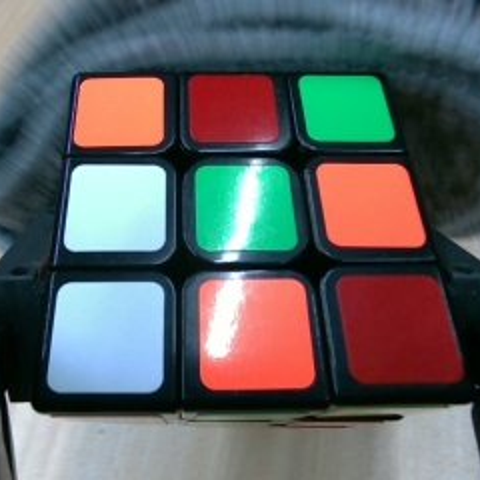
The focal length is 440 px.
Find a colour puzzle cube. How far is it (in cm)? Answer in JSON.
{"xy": [251, 307], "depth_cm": 7.0}
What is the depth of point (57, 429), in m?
0.19
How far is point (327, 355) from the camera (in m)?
0.07
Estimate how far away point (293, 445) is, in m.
0.17
